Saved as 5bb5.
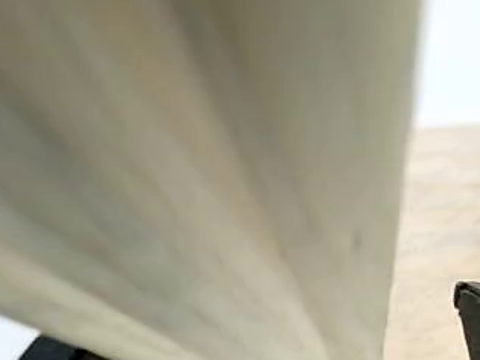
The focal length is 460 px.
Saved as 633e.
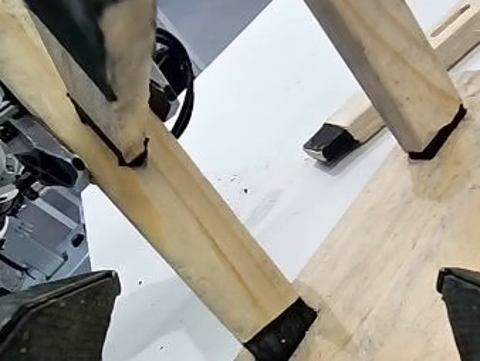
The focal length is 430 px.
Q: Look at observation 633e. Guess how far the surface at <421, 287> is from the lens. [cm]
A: 18.1
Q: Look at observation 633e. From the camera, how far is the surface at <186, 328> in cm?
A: 30.3
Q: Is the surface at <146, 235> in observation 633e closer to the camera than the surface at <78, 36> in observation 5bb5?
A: no
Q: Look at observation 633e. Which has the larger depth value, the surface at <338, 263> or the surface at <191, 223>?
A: surface at <338, 263>
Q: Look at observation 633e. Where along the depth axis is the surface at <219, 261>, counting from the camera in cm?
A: 19.4
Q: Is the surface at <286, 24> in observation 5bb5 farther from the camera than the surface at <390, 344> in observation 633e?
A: no
